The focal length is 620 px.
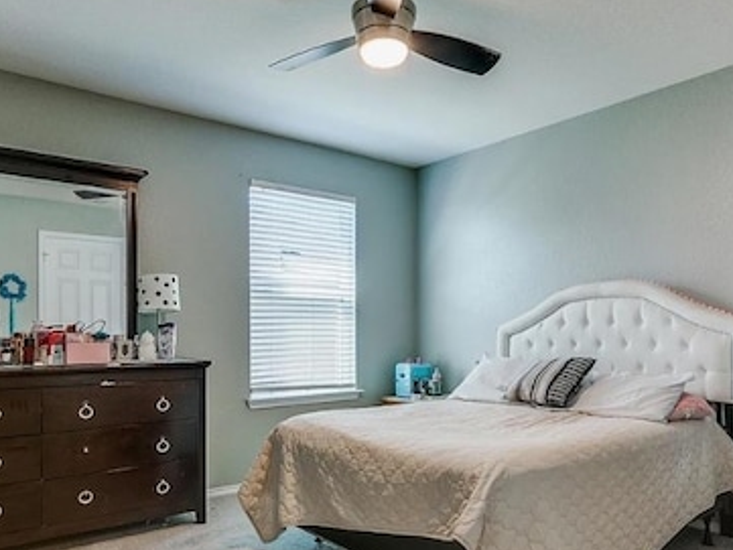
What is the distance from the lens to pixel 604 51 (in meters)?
3.15

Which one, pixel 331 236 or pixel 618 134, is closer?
pixel 618 134

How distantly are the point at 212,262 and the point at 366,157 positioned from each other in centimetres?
158

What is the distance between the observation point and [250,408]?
4.28m

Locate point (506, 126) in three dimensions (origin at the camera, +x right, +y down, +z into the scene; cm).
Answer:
(96, -100, 428)

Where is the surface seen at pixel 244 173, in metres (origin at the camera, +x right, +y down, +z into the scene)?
(-0.84, -0.69, 4.36)

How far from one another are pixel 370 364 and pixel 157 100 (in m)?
2.45

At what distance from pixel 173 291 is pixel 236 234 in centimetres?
68

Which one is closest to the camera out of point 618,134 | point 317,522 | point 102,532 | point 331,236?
point 317,522

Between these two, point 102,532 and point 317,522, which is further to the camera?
point 102,532

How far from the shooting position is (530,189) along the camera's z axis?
4357 millimetres

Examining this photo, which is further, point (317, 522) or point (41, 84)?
point (41, 84)

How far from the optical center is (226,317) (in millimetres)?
4226

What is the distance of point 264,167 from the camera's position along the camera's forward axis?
4460mm

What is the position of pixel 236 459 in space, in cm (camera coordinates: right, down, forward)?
(-88, 126, 419)

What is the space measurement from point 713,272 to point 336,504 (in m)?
2.37

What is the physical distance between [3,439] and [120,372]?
0.60 metres

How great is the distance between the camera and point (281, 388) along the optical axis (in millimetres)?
4512

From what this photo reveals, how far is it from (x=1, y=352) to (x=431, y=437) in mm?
2213

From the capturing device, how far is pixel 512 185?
448cm

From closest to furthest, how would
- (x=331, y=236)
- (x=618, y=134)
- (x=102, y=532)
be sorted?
1. (x=102, y=532)
2. (x=618, y=134)
3. (x=331, y=236)

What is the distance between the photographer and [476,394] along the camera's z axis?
374 cm

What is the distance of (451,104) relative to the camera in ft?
12.7
